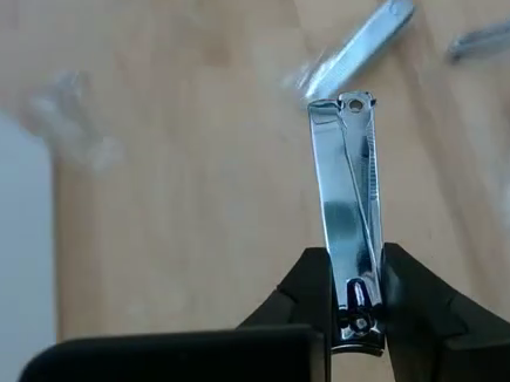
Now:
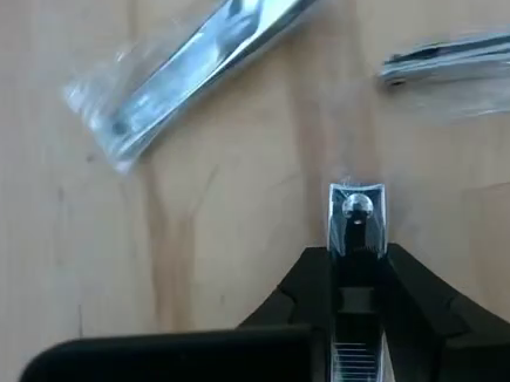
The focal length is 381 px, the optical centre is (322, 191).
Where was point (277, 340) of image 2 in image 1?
on the gripper
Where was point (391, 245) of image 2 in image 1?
on the gripper
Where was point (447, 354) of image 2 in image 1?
on the gripper
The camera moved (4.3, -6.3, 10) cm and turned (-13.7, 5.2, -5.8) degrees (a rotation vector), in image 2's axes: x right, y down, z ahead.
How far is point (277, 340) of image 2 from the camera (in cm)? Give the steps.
Match in image 1: it moves with the camera, so can't triangulate
Depth ≈ 3.6 cm
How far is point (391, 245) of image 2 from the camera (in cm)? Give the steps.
Match in image 1: it moves with the camera, so can't triangulate
Depth ≈ 10.1 cm
